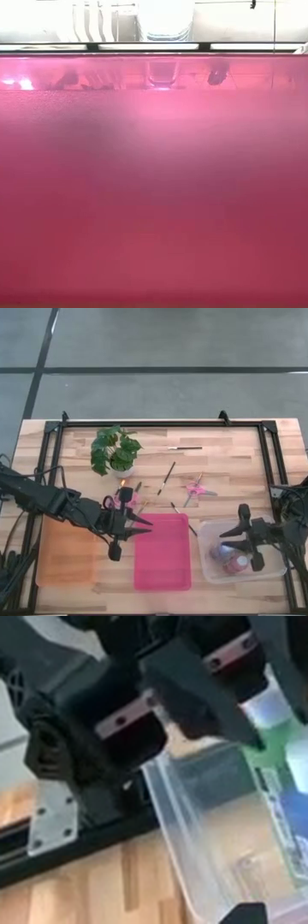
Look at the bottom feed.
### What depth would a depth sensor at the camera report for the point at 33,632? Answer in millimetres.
That's 572 mm.

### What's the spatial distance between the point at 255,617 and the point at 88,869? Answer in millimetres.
~351 mm

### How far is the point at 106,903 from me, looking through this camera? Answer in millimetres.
Its depth is about 589 mm.

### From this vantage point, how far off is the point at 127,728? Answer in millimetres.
397 mm.

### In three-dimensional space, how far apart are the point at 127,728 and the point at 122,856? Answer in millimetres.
About 254 mm.

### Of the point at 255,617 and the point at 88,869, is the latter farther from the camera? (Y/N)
Y

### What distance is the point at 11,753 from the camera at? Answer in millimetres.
Maybe 2941 mm.

